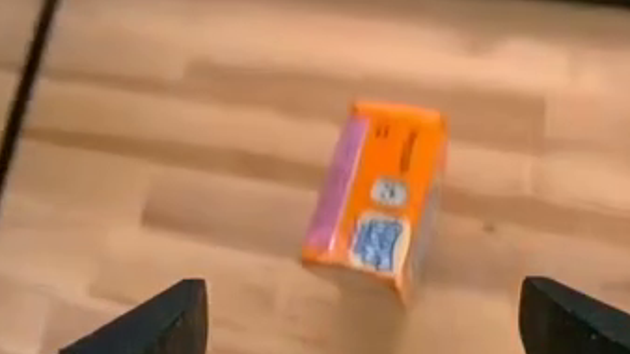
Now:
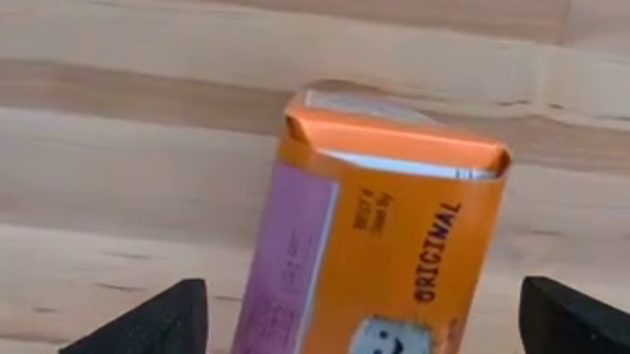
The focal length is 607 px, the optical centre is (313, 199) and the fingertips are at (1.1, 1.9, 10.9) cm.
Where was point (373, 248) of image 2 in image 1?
[383, 144]
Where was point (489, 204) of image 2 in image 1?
[435, 136]
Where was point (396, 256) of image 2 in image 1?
[392, 148]
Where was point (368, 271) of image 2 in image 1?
[380, 154]
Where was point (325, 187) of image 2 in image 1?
[363, 123]
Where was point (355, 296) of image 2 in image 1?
[374, 165]
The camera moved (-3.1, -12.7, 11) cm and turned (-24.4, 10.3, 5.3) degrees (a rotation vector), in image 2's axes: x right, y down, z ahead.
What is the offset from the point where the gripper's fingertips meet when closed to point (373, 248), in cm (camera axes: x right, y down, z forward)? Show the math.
In image 1: (383, 144)
Lens distortion: small
Without the rotation = (383, 144) rotated by (24.4, -10.3, -5.3) degrees = (255, -147)
Shift in y = -147 - 248 = -395 px
Pixels from centre = -147 - 199 = -346 px
Depth = (focal length * move down - pixels from centre * move ahead) / shift = (607 * (-12.7) - (-346) * 11) / (-395) = (-7708.9 - (-3806)) / (-395) = -3902.9 / (-395) = 9.9 cm
Right of the camera = (x - centre x) * depth / focal length = (373 - 313) * 9.9 / 607 = 1.0 cm
Down from the camera = (y - centre y) * depth / focal length = (248 - 199) * 9.9 / 607 = 0.8 cm
From the fingertips = (right, down, depth) - fingertips = (1.0, 0.8, 9.9) - (1.1, 1.9, 10.9) = (-0.1, -1.1, -1.0) cm
Is that point where the fingertips would close? maybe
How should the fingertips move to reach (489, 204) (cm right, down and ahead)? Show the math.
In image 1: (435, 136)
Lens distortion: small
Without the rotation = (435, 136) rotated by (24.4, -10.3, -5.3) degrees = (312, -160)
Shift in y = -160 - 204 = -364 px
Pixels from centre = -160 - 199 = -359 px
Depth = (focal length * move down - pixels from centre * move ahead) / shift = (607 * (-12.7) - (-359) * 11) / (-364) = (-7708.9 - (-3949)) / (-364) = -3759.9 / (-364) = 10.3 cm
Right of the camera = (x - centre x) * depth / focal length = (489 - 313) * 10.3 / 607 = 3.0 cm
Down from the camera = (y - centre y) * depth / focal length = (204 - 199) * 10.3 / 607 = 0.1 cm
From the fingertips = (right, down, depth) - fingertips = (3.0, 0.1, 10.3) - (1.1, 1.9, 10.9) = (1.9, -1.8, -0.6) cm
Is that point where the fingertips would close? no
